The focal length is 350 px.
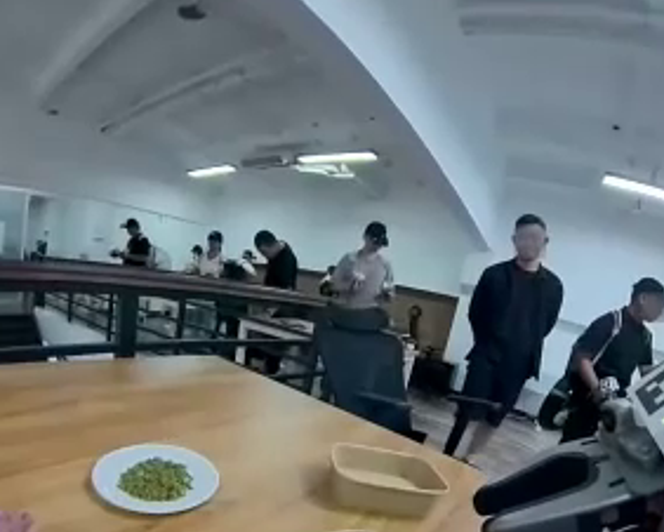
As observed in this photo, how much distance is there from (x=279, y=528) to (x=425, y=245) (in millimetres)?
5061

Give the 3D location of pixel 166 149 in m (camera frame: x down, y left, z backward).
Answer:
(-2.213, 2.841, -6.248)

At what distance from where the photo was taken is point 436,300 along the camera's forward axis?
4863mm

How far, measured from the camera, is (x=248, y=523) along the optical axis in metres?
0.304

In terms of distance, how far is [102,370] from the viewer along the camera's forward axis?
70.2 cm

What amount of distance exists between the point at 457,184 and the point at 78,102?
514.0 cm

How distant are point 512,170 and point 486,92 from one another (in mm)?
1566

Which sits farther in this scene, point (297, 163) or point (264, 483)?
point (297, 163)

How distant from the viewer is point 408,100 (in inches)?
90.69

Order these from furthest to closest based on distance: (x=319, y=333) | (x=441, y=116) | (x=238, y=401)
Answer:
1. (x=441, y=116)
2. (x=319, y=333)
3. (x=238, y=401)

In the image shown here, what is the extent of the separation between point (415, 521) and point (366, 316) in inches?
52.99

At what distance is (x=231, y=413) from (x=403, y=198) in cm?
510.0

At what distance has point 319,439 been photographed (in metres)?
0.594

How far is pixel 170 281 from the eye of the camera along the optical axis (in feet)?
3.620

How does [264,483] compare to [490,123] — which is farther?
[490,123]

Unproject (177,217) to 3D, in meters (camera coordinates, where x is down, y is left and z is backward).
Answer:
(-0.942, 2.610, -6.091)

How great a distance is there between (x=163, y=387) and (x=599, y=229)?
17.304ft

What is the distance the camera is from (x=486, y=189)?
4151 millimetres

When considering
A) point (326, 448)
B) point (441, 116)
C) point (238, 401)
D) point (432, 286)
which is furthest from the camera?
point (432, 286)

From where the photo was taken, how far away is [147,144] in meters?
6.001

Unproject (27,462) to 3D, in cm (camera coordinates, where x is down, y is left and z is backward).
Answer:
(20.9, 38.0, -29.9)

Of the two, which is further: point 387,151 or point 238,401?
point 387,151

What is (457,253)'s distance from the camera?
16.239 ft
